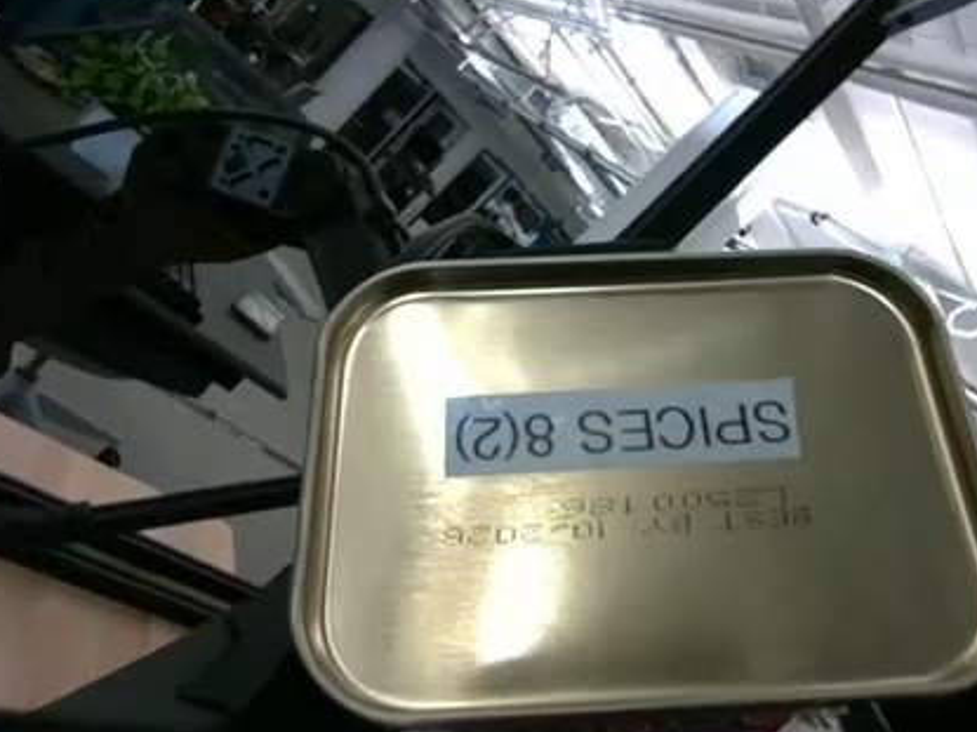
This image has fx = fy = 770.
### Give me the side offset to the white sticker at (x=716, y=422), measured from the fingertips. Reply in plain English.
Maybe 5 millimetres right.

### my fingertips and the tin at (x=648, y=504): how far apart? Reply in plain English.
It's 42 millimetres.

